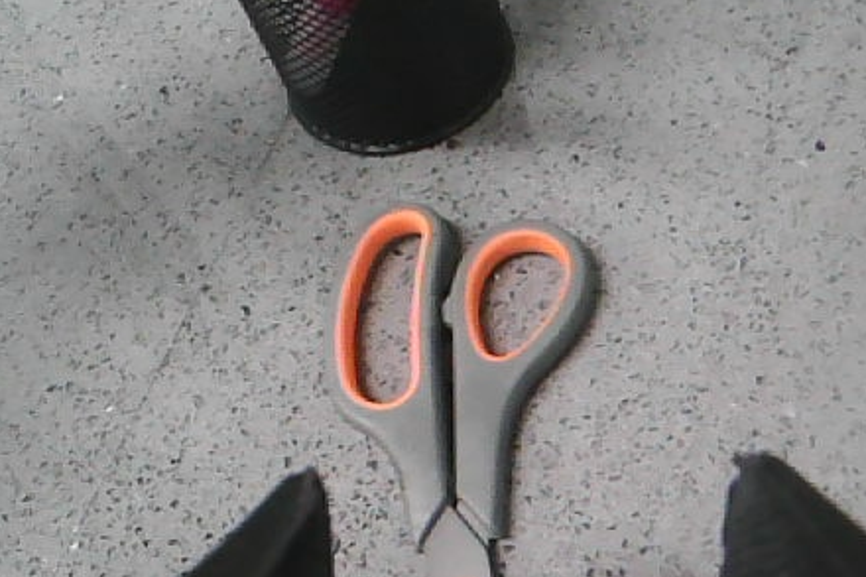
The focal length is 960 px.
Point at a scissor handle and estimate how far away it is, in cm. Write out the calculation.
Location: (494, 383)
Edge pixels: (454, 473), (550, 225)
Span in the image = √((550 − 454)² + (473 − 225)²) = 266 px
Real span ≈ 7.7 cm
Distance = focal length × real span / span in the image = 960 × 7.7 / 266 = 27.8 cm
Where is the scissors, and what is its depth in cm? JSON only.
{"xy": [445, 432], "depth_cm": 25.7}
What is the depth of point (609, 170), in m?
0.305
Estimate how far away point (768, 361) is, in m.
0.260
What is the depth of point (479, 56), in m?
0.318
